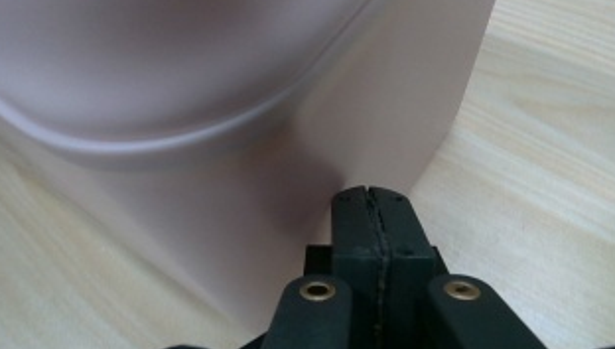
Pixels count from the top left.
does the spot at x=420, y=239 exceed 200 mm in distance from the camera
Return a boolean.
False
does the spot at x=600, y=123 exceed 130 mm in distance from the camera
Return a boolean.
True
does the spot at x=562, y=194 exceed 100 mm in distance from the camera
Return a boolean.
True
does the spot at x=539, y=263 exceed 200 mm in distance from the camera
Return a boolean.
False
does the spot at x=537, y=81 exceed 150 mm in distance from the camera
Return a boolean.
True
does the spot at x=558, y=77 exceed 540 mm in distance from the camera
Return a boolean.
False
